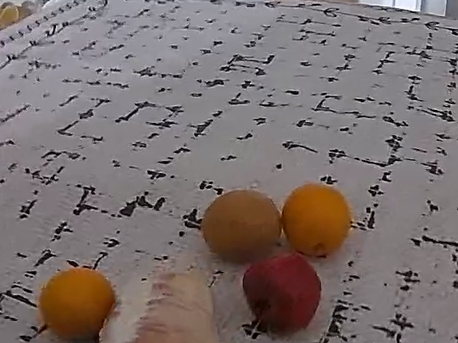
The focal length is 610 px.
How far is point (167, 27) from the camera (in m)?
0.425
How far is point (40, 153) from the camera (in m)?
0.280
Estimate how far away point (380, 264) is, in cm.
20.5
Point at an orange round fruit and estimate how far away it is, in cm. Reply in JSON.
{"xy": [315, 213], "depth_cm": 20.4}
